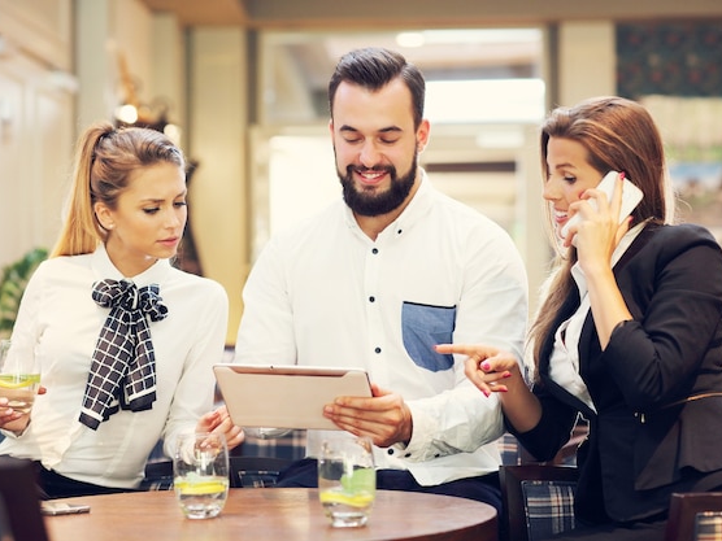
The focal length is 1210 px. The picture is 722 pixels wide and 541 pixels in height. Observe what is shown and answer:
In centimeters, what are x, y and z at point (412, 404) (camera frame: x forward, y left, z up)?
(260, -11, -29)

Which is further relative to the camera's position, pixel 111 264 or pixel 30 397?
pixel 111 264

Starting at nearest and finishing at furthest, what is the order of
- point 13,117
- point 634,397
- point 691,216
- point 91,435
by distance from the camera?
point 634,397
point 91,435
point 13,117
point 691,216

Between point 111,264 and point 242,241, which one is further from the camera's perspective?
point 242,241

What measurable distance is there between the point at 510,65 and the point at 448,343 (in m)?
6.94

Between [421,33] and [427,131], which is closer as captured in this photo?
[427,131]

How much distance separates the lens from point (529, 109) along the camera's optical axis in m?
9.27

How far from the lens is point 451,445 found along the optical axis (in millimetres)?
2630

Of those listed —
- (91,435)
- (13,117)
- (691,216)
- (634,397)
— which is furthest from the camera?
(691,216)

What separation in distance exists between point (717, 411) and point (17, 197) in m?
4.78

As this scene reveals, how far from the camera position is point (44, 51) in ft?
21.6

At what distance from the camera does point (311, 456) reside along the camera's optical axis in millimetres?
2859

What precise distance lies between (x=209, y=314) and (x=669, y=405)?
3.87 feet

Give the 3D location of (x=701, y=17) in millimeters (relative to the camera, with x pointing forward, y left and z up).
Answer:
(8969, -2516, 1869)

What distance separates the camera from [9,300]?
5143 millimetres

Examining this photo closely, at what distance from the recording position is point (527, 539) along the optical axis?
247cm

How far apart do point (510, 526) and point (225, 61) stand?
716 cm

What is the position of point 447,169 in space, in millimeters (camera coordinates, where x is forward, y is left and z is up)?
(9379, -667, 783)

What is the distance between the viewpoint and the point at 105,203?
2936 millimetres

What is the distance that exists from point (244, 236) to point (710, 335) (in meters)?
7.14

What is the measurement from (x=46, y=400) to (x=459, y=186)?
6.79m

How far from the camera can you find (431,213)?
117 inches

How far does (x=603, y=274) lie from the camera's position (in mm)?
2247
